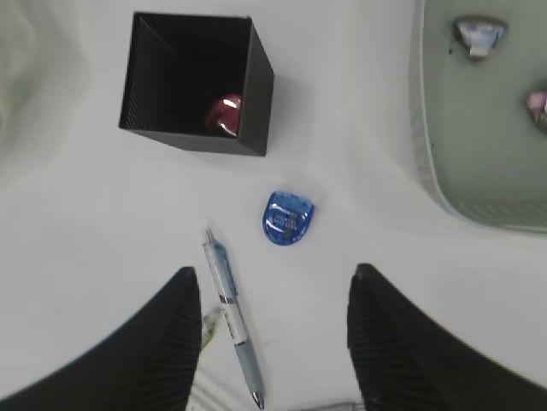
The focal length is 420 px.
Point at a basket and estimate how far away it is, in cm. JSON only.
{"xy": [420, 128], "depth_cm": 25.1}
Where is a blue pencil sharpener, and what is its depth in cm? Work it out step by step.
Position in the image: (287, 219)
Endpoints: (278, 244), (295, 194)
Span in pixels = √((295 - 278)² + (244 - 194)²) = 53 px
True span ≈ 4.1 cm
Distance = focal length × true span / span in pixels = 420 × 4.1 / 53 = 32.5 cm
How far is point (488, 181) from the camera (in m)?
0.320
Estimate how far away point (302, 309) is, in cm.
33.5
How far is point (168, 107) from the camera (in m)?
0.305
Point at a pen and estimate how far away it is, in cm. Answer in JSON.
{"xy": [230, 316], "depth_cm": 33.4}
